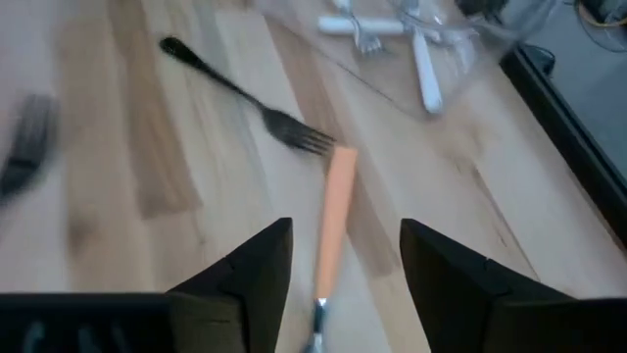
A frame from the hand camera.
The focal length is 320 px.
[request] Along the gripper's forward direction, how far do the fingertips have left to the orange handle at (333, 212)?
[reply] roughly 11.5 cm
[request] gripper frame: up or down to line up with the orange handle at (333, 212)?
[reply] down
